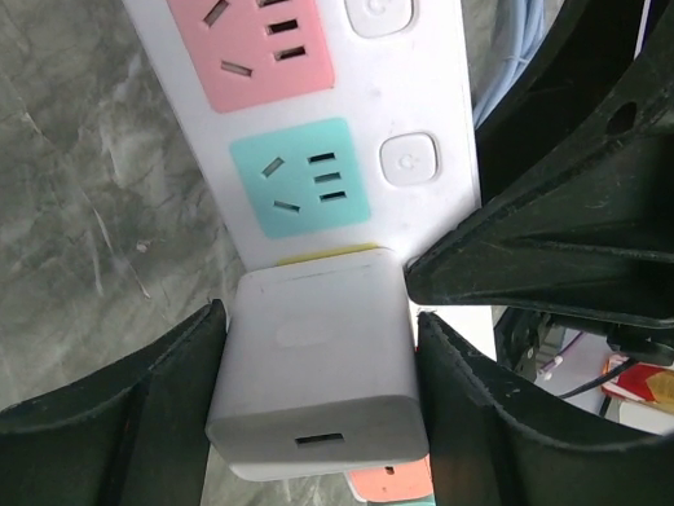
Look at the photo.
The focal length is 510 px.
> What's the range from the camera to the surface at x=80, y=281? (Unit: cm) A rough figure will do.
About 18 cm.
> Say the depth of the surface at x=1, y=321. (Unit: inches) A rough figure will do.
Close to 6 in.
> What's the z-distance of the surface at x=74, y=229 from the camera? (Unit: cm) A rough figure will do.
About 18 cm.
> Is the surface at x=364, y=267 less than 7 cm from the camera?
no
